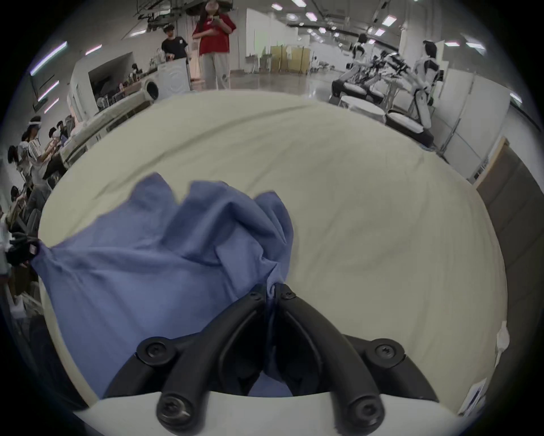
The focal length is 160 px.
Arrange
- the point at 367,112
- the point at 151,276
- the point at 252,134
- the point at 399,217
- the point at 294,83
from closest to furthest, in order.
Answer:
the point at 151,276
the point at 399,217
the point at 252,134
the point at 367,112
the point at 294,83

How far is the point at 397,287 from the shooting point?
151mm

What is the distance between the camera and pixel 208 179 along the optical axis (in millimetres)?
243

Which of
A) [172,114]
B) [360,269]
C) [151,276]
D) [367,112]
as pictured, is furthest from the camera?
[367,112]

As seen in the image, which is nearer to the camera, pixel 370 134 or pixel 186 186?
pixel 186 186

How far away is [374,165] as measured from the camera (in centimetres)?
29.4

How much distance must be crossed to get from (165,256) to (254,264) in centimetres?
9.5

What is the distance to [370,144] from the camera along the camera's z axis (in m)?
0.359

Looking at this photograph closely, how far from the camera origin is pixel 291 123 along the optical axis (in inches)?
15.02

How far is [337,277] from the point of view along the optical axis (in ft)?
0.536

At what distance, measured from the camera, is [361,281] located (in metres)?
0.160

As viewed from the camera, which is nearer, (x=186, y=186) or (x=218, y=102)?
(x=186, y=186)

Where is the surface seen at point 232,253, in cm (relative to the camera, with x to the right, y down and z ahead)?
(-3.4, 3.1, 13.4)

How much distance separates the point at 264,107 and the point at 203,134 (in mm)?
256

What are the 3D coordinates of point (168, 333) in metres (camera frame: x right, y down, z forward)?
(-0.095, 0.106, 0.102)

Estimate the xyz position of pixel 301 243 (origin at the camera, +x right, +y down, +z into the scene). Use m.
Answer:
(0.035, 0.030, 0.187)

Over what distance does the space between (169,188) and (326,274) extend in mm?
251

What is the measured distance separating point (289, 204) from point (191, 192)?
12.7 cm

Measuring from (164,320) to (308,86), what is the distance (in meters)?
4.712

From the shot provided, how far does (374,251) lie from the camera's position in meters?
0.181

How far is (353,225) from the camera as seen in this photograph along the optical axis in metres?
0.203

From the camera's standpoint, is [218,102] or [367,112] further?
[367,112]

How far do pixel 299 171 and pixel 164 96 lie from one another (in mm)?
2736
